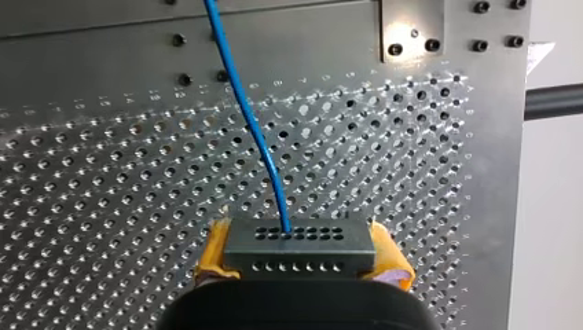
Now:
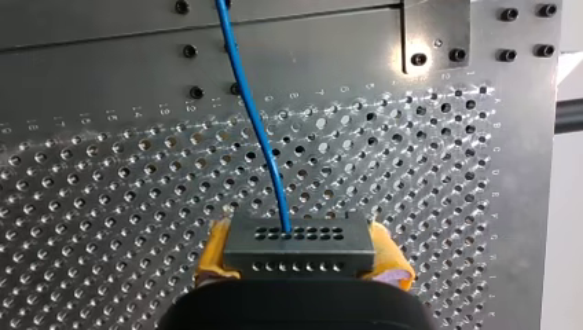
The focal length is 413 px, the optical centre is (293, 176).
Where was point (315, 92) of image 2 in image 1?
[298, 80]
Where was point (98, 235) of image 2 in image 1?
[92, 215]
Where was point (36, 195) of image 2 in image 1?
[33, 177]
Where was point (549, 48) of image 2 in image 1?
[518, 39]
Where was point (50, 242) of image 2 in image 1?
[46, 221]
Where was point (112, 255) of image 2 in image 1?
[105, 234]
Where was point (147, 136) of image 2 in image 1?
[138, 121]
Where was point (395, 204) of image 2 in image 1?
[373, 186]
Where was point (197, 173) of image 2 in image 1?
[186, 157]
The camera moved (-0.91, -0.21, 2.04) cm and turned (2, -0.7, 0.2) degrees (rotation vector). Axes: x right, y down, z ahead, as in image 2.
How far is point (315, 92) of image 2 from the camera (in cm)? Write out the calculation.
Match in image 1: (298, 80)
Lens distortion: small
With the camera's turn undone = (298, 80) rotated by (-2, 0.7, -0.2) degrees = (303, 95)
Parallax in x = 303 - 315 = -12 px
Pixels from centre = 303 - 293 = 10 px
Depth = (focal length · move right - pixels from centre · move ahead) / parallax = (413 · (-0.91) - 10 · 2.04) / (-12) = (-375.83 - 20.4) / (-12) = -396.23 / (-12) = 33.0 cm
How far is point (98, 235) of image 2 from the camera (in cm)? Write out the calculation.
Match in image 1: (92, 215)
Lens distortion: small
With the camera's turn undone = (92, 215) rotated by (-2, 0.7, -0.2) degrees = (98, 230)
Parallax in y = 230 - 235 = -5 px, too small to triangulate
Depth by eye ≈ 34.5 cm
